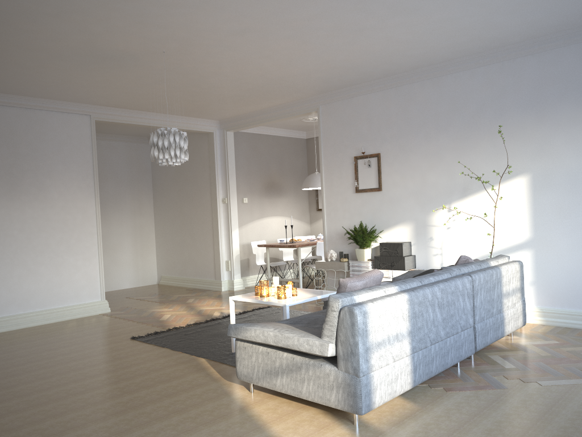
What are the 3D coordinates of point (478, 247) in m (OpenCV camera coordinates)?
(2.03, 0.23, 5.44)

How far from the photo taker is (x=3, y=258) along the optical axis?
597 cm

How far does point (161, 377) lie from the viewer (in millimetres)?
3914

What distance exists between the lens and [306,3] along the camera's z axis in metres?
3.77

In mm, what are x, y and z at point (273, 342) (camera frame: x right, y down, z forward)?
(-108, 721, 3142)

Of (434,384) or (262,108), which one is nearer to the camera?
(434,384)

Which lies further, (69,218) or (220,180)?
(220,180)

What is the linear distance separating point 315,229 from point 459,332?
6.30 meters

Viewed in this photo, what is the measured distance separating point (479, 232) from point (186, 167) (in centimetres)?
527

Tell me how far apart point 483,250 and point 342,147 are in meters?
2.26

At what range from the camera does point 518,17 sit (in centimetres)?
427

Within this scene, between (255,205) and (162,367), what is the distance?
497 centimetres

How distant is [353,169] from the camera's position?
21.4ft

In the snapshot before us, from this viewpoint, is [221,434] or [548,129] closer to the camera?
[221,434]

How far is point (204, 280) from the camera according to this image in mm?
8622

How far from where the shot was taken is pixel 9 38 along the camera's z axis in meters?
4.19

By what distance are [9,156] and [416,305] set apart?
17.1 feet

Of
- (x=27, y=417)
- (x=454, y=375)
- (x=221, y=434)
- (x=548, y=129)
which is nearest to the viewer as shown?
(x=221, y=434)

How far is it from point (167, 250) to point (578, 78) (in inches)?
279

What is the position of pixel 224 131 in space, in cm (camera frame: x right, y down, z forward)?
(-109, -155, 826)

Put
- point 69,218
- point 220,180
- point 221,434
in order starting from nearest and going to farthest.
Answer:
1. point 221,434
2. point 69,218
3. point 220,180

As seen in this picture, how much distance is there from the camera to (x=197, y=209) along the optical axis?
28.5 ft

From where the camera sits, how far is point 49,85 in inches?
223
